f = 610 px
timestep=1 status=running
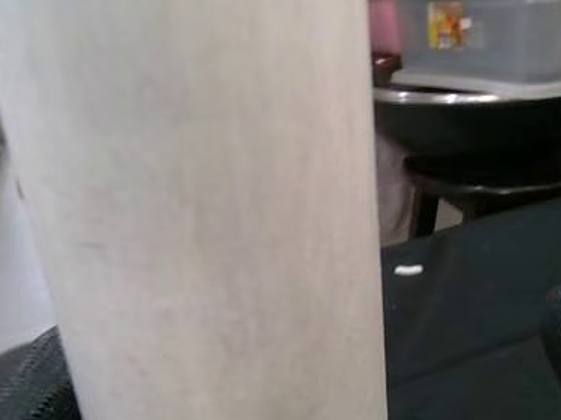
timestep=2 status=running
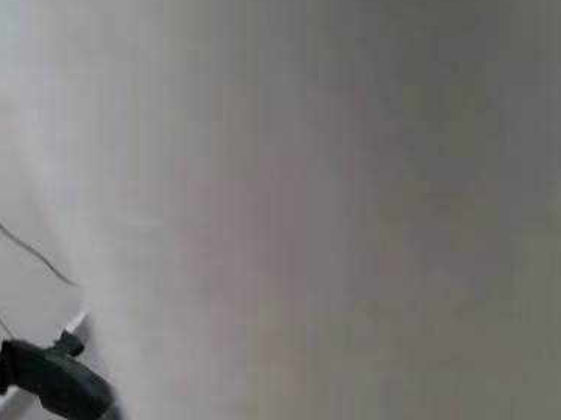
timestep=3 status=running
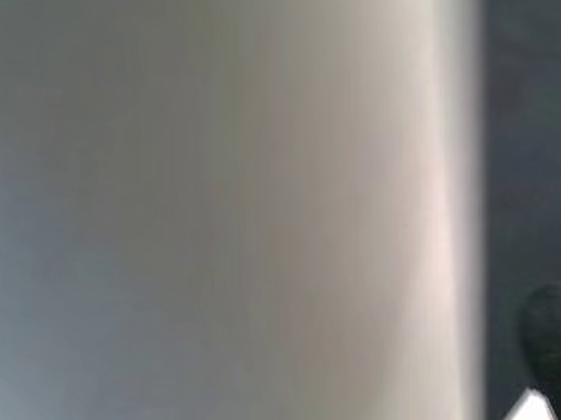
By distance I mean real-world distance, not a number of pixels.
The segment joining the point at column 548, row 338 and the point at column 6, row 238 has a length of six centimetres.
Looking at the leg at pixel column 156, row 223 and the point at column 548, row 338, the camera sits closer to the leg at pixel column 156, row 223.
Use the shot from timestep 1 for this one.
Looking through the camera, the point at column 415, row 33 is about eighty-three centimetres away.
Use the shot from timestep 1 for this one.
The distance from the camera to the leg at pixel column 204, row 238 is five centimetres.
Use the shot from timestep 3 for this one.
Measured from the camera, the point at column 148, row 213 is five centimetres away.
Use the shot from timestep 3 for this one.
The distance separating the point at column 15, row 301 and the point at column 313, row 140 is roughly three centimetres.
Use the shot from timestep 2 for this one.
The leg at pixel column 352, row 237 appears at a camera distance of five centimetres.
